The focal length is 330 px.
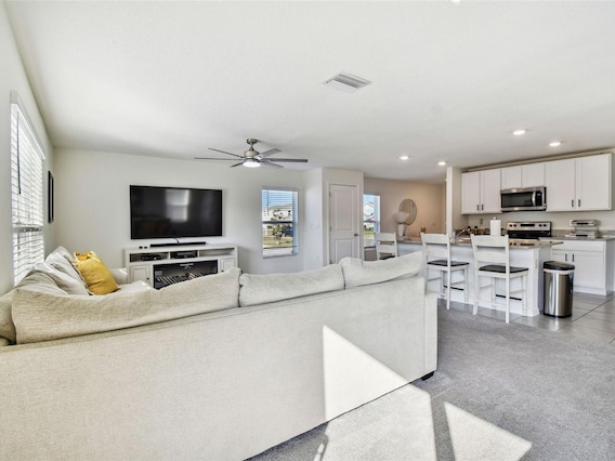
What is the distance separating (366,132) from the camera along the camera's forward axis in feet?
12.9

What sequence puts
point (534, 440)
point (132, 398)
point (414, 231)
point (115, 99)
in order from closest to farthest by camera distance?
point (132, 398) → point (534, 440) → point (115, 99) → point (414, 231)

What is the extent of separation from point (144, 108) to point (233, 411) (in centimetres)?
273

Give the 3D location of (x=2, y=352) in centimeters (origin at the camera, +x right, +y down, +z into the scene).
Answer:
(-101, 40, 109)

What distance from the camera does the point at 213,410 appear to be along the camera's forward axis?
1.44 m

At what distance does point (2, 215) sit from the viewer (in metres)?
1.59

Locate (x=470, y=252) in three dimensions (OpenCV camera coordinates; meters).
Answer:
(2.22, 0.30, 4.51)

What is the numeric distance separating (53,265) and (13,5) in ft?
5.01

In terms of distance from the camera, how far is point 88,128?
3602 millimetres

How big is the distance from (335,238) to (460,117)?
3609mm

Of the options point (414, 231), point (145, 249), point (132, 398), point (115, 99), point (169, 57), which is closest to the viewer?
point (132, 398)

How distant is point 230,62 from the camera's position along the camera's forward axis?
2203mm

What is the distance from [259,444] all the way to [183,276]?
155 inches

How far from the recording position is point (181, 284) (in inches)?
60.1

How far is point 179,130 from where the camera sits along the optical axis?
3.71 meters

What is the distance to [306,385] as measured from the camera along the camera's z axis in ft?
5.64

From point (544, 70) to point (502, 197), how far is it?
411 cm

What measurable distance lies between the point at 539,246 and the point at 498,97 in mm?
2160

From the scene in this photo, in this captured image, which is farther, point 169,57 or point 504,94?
point 504,94

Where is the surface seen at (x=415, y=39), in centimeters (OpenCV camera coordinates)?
(64, -113, 195)

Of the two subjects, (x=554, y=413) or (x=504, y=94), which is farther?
(x=504, y=94)

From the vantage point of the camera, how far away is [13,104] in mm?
1877
